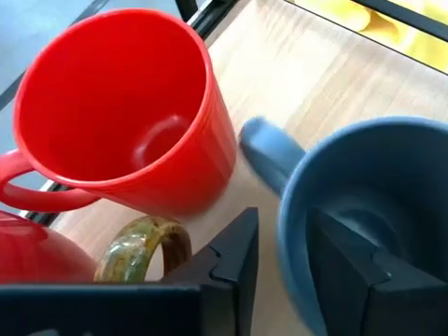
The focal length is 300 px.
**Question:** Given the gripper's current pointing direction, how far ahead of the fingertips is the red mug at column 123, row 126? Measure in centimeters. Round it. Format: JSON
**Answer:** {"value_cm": 9}

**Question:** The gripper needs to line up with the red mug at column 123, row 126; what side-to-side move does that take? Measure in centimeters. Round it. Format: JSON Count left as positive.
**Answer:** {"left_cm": 10}

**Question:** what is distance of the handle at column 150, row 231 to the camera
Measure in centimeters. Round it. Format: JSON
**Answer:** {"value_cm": 10}

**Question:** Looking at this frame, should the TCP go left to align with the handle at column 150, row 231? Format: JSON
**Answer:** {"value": true}

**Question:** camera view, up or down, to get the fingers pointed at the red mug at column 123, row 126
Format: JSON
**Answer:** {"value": "up"}

